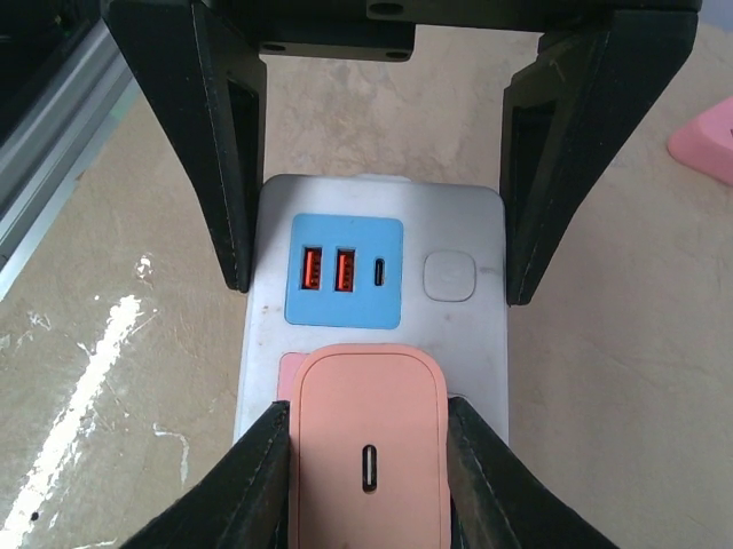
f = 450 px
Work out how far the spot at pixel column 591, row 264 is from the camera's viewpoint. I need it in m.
0.287 meters

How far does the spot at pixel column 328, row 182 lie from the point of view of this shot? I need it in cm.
13.7 centimeters

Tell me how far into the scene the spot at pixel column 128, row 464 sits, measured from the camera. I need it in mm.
197 millimeters

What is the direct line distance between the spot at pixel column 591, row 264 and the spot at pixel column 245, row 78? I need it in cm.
24.7 centimeters

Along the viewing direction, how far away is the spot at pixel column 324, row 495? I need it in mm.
74 millimeters

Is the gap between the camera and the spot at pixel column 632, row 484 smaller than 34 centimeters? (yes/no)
yes

